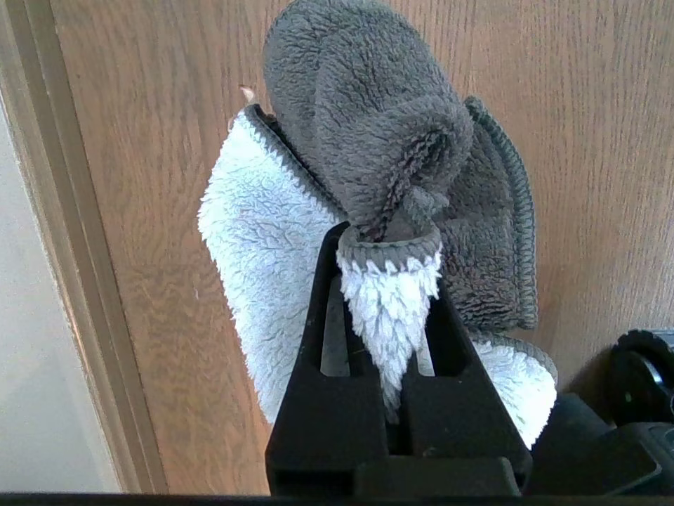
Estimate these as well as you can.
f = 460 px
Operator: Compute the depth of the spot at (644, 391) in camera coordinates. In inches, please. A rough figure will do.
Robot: 18 inches.
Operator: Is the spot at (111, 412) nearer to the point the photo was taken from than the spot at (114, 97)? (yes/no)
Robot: No.
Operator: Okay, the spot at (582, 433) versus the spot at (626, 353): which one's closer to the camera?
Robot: The spot at (582, 433).
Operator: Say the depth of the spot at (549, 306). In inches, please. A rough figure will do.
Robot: 20 inches.
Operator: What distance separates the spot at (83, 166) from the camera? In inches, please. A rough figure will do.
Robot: 17 inches.
